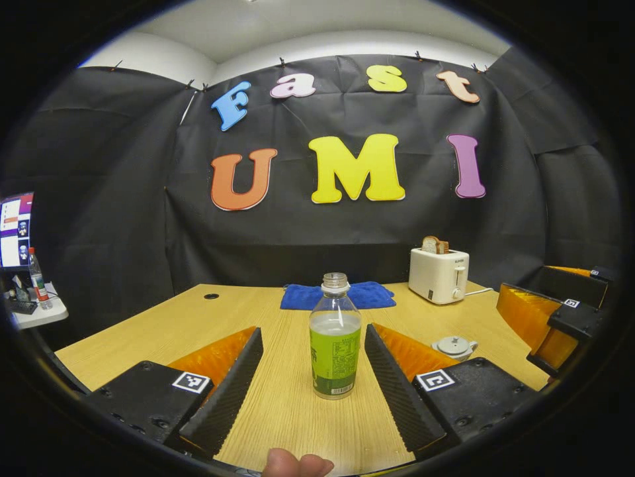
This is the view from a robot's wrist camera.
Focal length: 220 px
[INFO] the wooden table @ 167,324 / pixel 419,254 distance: 73 centimetres
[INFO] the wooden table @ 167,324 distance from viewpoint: 37 centimetres
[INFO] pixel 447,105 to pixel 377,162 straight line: 55 centimetres
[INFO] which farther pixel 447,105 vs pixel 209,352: pixel 447,105
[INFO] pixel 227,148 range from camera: 79 centimetres
